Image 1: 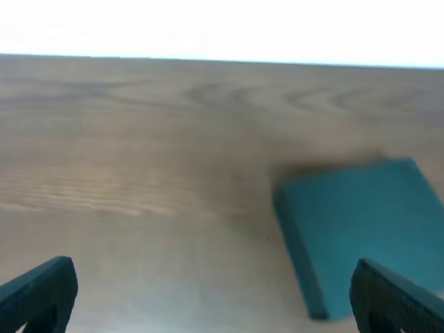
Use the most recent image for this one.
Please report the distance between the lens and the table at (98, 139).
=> About 54.2cm
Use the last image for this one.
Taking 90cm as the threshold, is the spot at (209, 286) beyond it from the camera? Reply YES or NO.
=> NO
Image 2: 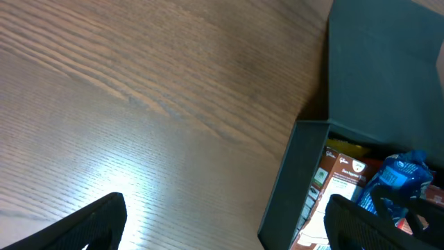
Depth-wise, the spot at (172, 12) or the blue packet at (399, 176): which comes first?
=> The blue packet at (399, 176)
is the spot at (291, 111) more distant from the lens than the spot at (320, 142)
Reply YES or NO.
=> YES
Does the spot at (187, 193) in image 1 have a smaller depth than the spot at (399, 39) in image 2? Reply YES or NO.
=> NO
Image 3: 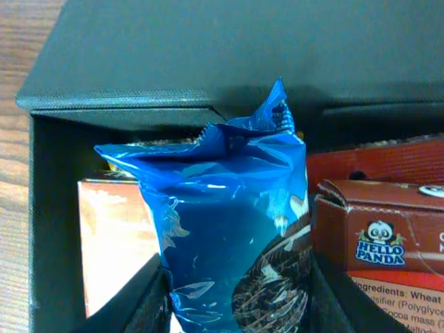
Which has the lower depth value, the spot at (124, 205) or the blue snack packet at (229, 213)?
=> The blue snack packet at (229, 213)
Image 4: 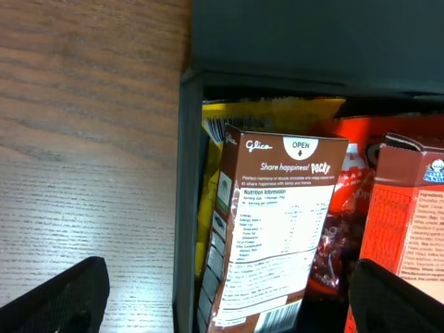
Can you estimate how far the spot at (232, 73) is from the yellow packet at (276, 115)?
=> About 6.9cm
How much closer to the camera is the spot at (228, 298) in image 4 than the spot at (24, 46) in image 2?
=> 10.1cm
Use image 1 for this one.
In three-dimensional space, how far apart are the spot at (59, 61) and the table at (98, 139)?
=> About 22.8cm
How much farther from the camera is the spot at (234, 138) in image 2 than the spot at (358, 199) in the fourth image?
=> 10.8cm
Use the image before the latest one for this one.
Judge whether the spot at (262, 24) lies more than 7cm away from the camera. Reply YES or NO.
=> YES
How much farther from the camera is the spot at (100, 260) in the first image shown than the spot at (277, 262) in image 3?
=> 37.0cm
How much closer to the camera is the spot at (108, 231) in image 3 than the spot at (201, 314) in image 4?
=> 6.7cm
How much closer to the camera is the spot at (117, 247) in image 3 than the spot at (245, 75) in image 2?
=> 19.6cm
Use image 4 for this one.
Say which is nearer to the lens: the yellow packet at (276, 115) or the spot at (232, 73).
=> The spot at (232, 73)
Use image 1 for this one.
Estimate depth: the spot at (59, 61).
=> About 62.6cm
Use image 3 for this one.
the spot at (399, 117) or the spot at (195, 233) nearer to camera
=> The spot at (195, 233)
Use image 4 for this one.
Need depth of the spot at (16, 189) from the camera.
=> About 20.7cm
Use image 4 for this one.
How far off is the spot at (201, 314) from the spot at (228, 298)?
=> About 2.9cm
